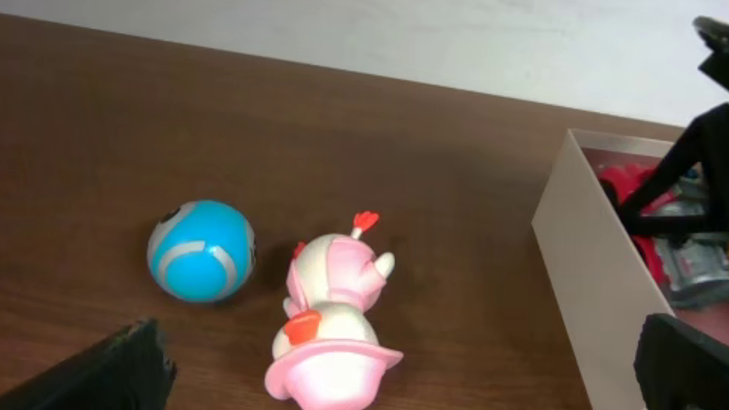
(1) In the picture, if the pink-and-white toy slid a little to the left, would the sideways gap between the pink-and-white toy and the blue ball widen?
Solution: no
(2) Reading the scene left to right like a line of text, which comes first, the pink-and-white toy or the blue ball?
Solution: the blue ball
